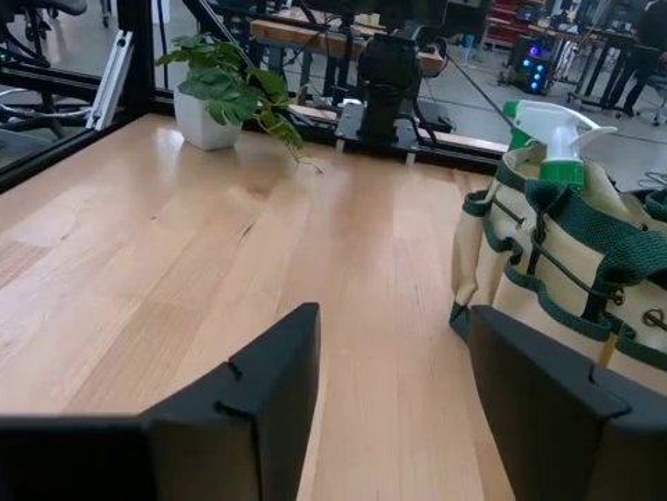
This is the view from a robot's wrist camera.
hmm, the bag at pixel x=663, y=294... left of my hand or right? I'd say right.
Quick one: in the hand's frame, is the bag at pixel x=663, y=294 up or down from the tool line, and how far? The gripper should go 4 centimetres down.
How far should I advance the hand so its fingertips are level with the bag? 9 centimetres or so.
